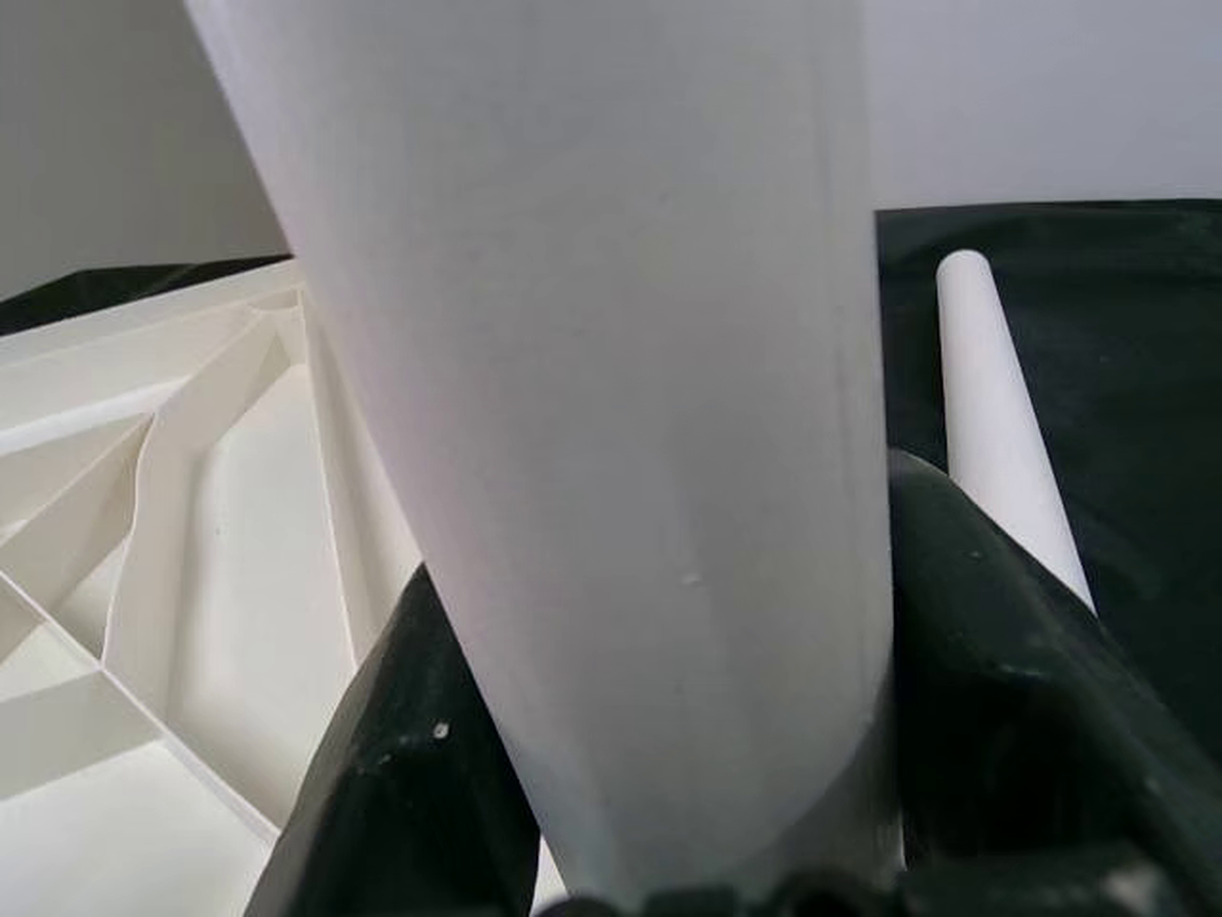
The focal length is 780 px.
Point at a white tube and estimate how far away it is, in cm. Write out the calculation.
Location: (999, 463)
Edges: (947, 455), (1037, 427)
Apparent span = √((1037 − 947)² + (455 − 427)²) = 94 px
Actual span ≈ 3.9 cm
Depth = focal length × actual span / apparent span = 780 × 3.9 / 94 = 32.4 cm
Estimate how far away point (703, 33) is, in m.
0.052
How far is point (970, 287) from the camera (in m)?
0.449
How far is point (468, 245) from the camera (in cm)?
5.8
